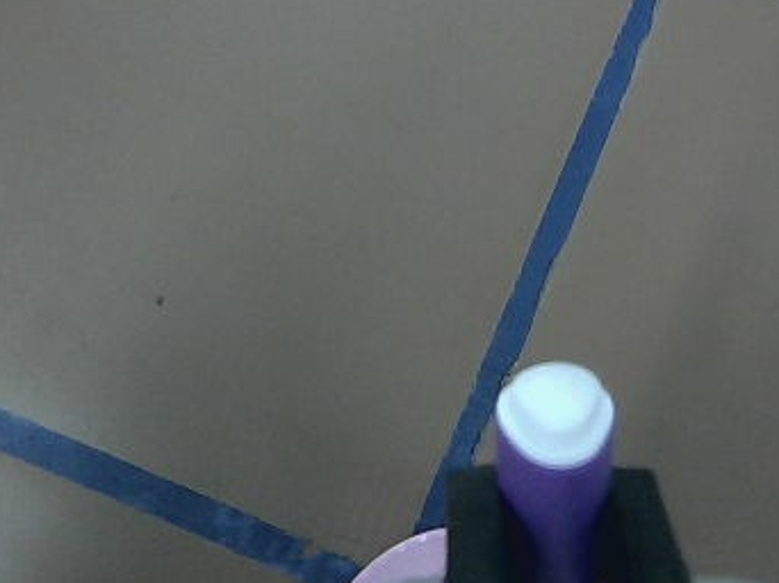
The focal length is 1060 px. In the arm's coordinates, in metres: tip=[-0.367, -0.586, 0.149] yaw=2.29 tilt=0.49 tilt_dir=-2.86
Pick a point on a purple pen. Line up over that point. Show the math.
Purple pen: at (547, 520)
Going straight down, the gripper lands at: (550, 535)
Error right in the picture ≈ -0.003 m
Error up in the picture ≈ 0.003 m
Picture right, in the arm's axes = (cos(yaw), sin(yaw)) = (cos(2.29), sin(2.29)) = (-0.659, 0.752)
Picture up, in the arm's axes = (-sin(yaw), cos(yaw)) = (-0.752, -0.659)
Move = error right × picture right + error up × picture up = -0.003 × (-0.659, 0.752) + 0.003 × (-0.752, -0.659) = (0.000, -0.004) m
New position = tip + move = (-0.367, -0.586) + (0.000, -0.004) = (-0.367, -0.590) m
Length of the move = √(0.000² + (-0.004)²) = 0.004 m
Lined up before the move (within 0.02 m)? 0.004 < 0.02, so yes
